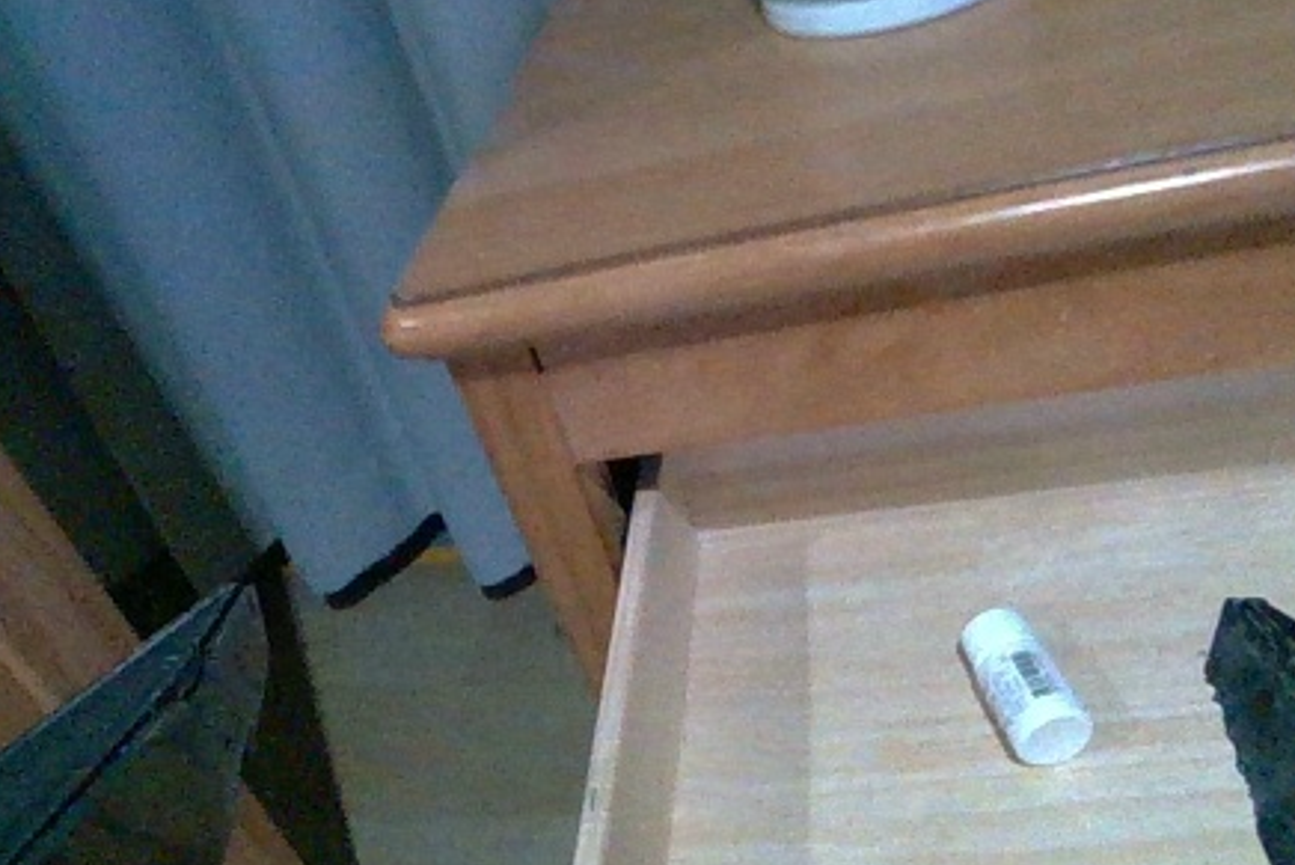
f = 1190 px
Estimate how far from the lens the bottle is.
=> Around 440 mm.
Tell me the width of the bottle in the real world.
=> roughly 30 mm
What's the real length of the bottle, longest dimension?
=> I'd guess 67 mm.
